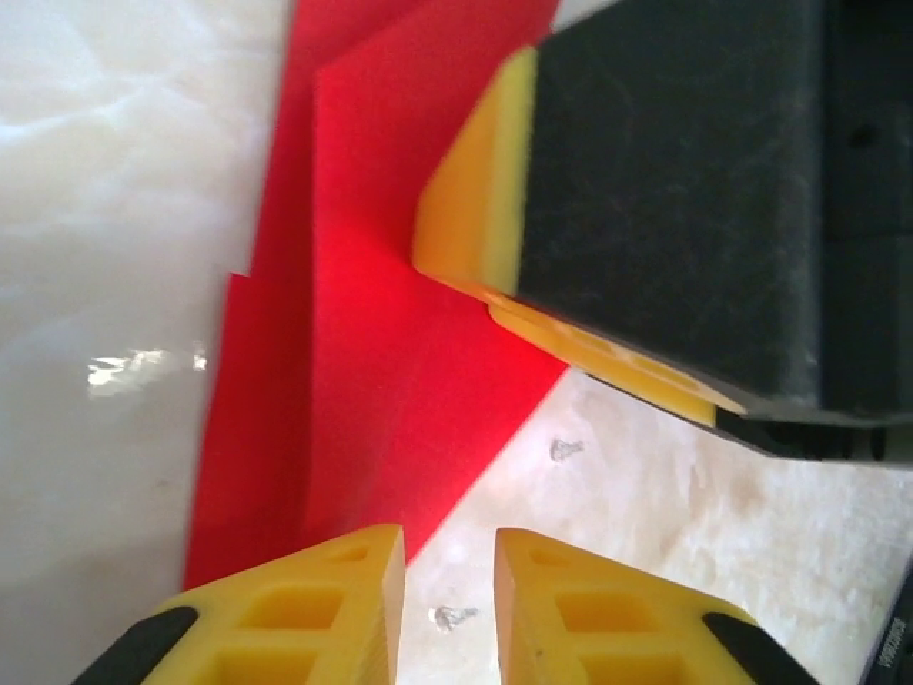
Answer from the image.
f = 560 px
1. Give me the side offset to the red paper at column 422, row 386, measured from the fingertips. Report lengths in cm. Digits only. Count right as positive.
-0.7
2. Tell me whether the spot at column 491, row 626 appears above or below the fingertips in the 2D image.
below
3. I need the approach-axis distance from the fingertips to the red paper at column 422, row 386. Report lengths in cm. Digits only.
3.9
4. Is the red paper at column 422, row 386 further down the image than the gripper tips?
no
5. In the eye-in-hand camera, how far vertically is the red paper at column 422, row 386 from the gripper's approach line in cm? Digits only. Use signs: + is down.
-0.9
